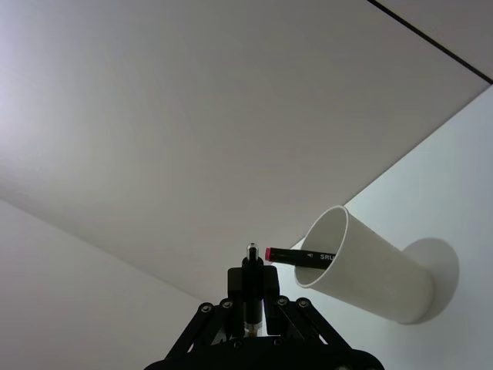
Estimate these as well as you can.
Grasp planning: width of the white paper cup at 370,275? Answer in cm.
Around 6.9 centimetres
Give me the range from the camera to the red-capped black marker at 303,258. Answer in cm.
Around 32.0 centimetres
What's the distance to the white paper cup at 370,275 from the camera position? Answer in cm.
Around 26.3 centimetres
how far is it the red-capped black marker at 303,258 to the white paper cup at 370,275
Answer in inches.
Around 2.9 inches
